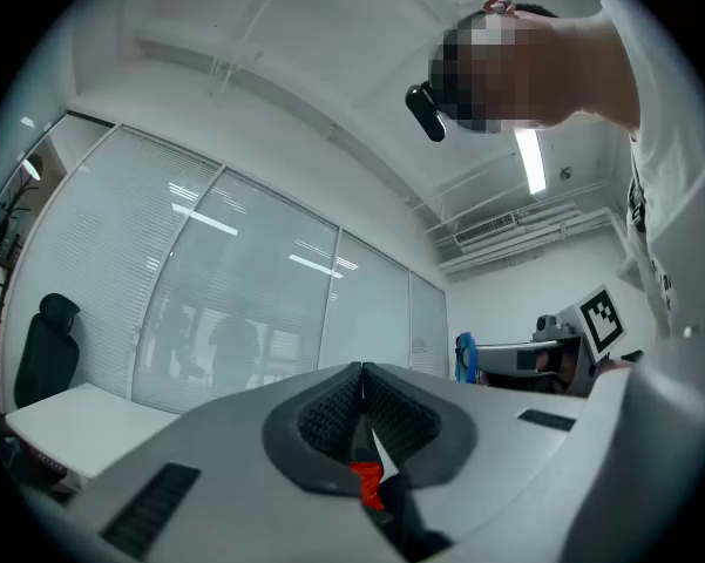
how far away is the surface at (268, 216) from the camera in this shot
Reply in plain English.
Depth: 112 cm.
dist the surface at (425, 313) to the surface at (255, 374)? Reply in plain English.
The distance is about 193 cm.
Estimate the distance from the camera to the surface at (417, 314). Reply in plain English.
That's 199 cm.
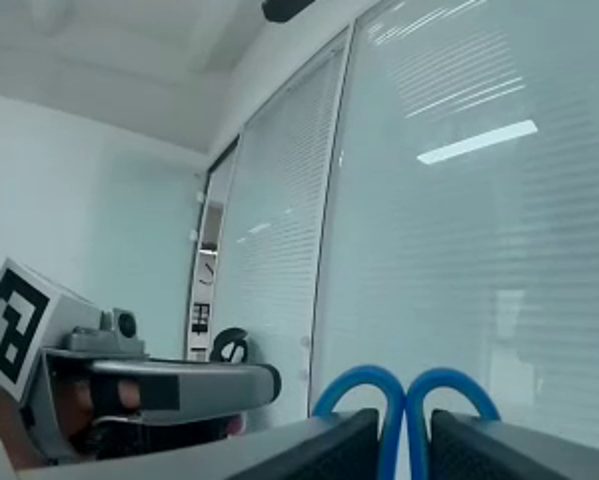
how far away is the surface at (148, 249) from the camera in this shot
Reply in plain English.
Depth: 235 cm.
dist the surface at (372, 279) to the surface at (310, 249)? Reply in plain English.
The distance is about 28 cm.
Estimate the distance from the camera to the surface at (310, 249). Reply in plain English.
That's 91 cm.
